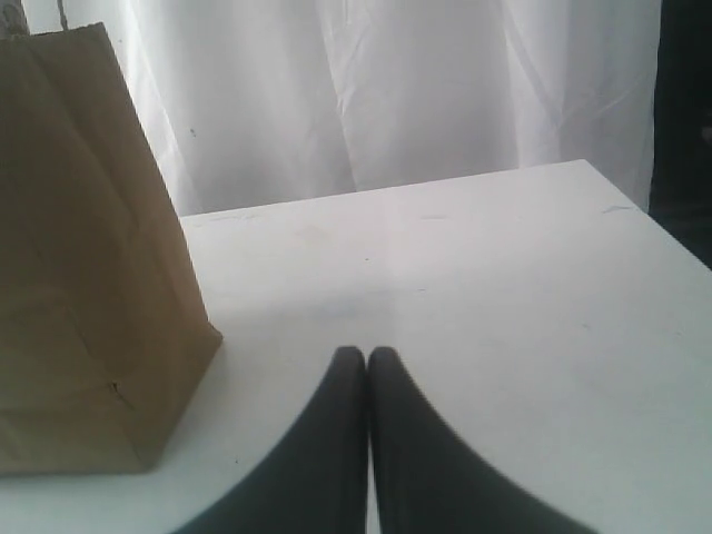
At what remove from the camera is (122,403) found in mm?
352

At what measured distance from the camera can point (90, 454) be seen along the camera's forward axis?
14.14 inches

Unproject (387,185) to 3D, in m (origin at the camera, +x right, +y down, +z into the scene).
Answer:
(0.050, -0.089, 0.836)

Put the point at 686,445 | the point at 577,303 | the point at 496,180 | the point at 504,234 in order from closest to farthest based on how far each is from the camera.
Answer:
1. the point at 686,445
2. the point at 577,303
3. the point at 504,234
4. the point at 496,180

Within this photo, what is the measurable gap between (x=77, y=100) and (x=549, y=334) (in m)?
0.370

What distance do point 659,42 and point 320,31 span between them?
0.459 meters

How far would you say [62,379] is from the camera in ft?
1.072

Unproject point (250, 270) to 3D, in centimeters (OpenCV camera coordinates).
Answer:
(-11.3, 3.0, 59.6)

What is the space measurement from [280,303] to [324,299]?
0.043 meters

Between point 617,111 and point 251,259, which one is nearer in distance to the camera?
point 251,259

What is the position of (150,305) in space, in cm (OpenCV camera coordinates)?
(-14.2, 4.3, 38.4)

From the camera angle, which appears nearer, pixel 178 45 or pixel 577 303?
pixel 577 303

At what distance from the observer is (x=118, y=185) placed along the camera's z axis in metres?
0.360

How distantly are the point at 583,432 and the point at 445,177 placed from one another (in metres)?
0.526

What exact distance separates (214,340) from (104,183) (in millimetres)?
184

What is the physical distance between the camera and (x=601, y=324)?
43.7cm

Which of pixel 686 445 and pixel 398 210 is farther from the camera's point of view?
pixel 398 210

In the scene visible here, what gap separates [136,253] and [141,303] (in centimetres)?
3.4

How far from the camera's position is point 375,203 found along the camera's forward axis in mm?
713

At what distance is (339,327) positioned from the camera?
0.482m

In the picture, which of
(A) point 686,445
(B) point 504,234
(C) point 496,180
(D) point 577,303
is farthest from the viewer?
(C) point 496,180

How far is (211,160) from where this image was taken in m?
0.832

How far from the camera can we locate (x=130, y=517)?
1.110ft
